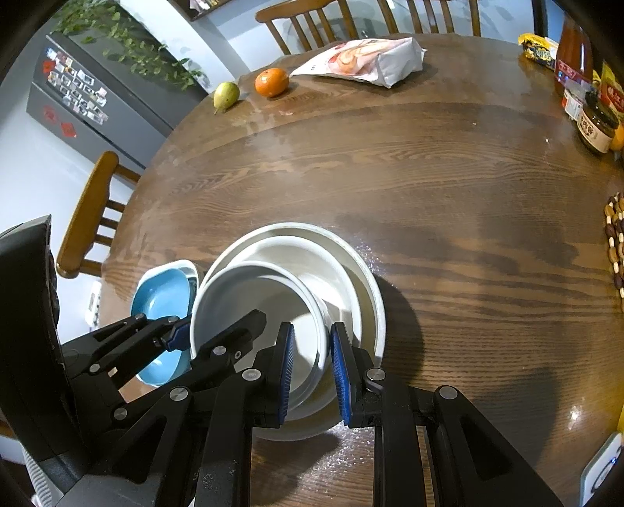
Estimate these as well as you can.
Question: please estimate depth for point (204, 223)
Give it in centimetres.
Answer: 29.5 centimetres.

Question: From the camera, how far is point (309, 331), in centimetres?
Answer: 13.8 centimetres.

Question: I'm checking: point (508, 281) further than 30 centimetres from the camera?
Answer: No.

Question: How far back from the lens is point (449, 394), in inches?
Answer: 2.5 inches.

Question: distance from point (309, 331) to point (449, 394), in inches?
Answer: 3.5 inches.

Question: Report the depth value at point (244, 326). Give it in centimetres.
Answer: 13.1 centimetres.

